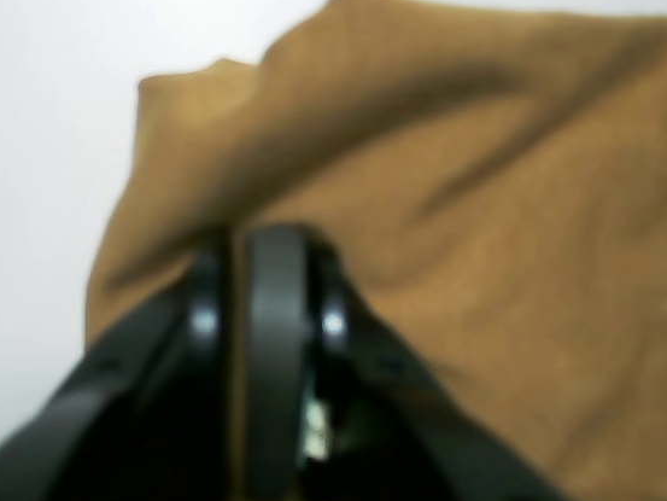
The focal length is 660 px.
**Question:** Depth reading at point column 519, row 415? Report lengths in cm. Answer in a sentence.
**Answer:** It's 13.6 cm away.

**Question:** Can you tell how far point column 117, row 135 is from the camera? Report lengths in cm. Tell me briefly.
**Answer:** Roughly 13.3 cm from the viewpoint.

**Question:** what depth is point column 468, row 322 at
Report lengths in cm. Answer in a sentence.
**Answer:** It's roughly 13.6 cm from the lens.

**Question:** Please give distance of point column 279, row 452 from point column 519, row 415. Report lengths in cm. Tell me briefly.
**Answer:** Somewhere around 5.9 cm.

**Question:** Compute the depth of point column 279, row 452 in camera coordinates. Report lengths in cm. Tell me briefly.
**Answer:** 9.9 cm or so.

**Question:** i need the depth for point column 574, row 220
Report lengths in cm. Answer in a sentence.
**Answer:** Its depth is about 14.0 cm.

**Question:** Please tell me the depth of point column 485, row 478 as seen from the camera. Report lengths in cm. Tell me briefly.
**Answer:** 7.0 cm.

